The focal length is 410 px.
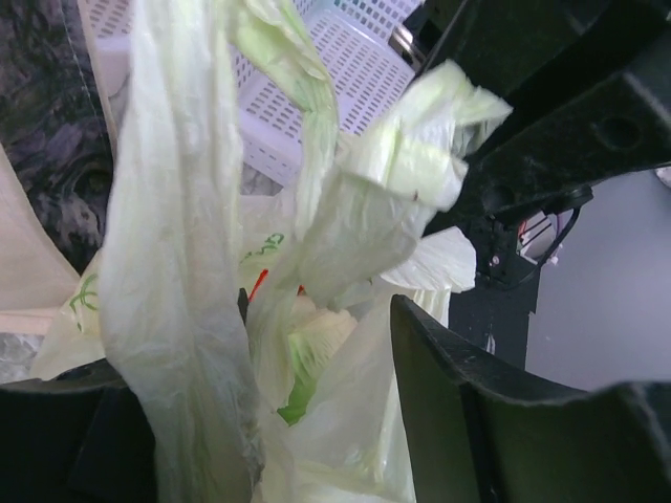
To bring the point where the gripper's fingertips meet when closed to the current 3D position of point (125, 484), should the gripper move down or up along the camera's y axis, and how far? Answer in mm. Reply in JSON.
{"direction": "down", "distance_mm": 22}

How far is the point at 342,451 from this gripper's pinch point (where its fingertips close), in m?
0.10

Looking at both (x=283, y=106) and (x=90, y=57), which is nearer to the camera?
(x=90, y=57)

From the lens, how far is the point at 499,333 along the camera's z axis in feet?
1.50

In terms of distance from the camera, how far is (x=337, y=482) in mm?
193

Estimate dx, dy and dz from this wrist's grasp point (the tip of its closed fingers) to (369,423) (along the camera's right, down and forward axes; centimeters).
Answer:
(2.4, 6.9, 5.9)

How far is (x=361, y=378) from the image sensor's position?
0.23 m

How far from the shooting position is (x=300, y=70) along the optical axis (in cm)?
11.6

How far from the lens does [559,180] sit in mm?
94

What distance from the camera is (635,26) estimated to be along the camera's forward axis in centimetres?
7.3

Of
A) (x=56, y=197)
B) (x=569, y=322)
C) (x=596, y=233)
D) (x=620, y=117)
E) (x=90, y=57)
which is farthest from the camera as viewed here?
(x=596, y=233)

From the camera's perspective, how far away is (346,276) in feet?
0.34

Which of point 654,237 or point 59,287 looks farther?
point 654,237

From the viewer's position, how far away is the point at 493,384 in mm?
72

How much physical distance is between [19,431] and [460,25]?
0.10m

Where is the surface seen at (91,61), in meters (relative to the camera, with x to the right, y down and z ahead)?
(-0.141, -0.112, 0.235)

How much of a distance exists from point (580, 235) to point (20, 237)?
627mm

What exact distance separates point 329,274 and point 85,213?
29.4cm

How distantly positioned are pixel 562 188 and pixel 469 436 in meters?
0.06

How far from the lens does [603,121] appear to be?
0.08 meters

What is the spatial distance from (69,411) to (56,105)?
263mm

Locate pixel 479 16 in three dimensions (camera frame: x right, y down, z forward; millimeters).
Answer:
(28, -46, 78)

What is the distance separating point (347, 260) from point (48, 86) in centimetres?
23.7

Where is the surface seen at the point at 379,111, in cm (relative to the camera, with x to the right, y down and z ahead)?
(5.6, -17.7, 50.7)

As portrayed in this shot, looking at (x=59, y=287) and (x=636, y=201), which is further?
(x=636, y=201)

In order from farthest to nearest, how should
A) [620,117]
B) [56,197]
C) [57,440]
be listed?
[56,197] > [620,117] > [57,440]

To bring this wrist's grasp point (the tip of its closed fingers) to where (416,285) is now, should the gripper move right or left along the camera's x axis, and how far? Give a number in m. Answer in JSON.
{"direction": "right", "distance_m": 0.043}
